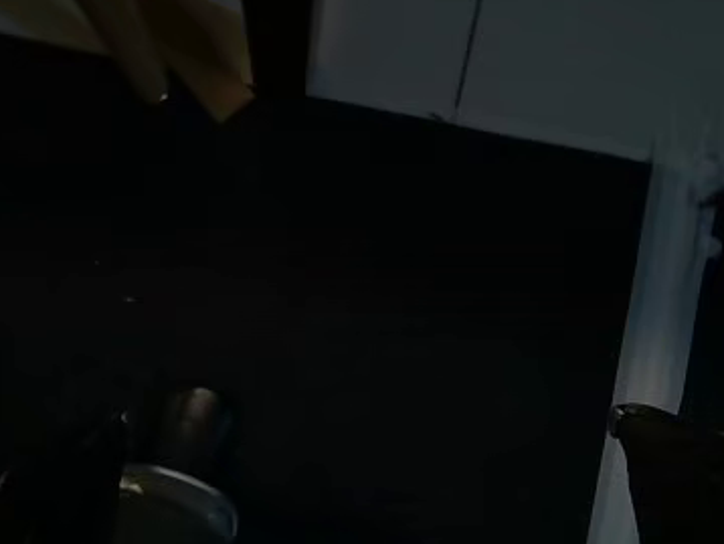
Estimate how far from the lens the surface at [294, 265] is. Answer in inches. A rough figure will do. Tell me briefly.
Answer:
The surface at [294, 265] sits about 27 inches away.
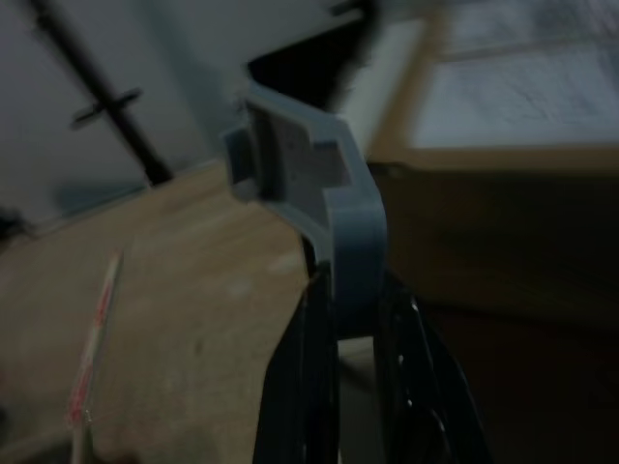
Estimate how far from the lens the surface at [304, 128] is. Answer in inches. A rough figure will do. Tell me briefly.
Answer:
The surface at [304, 128] sits about 5 inches away.
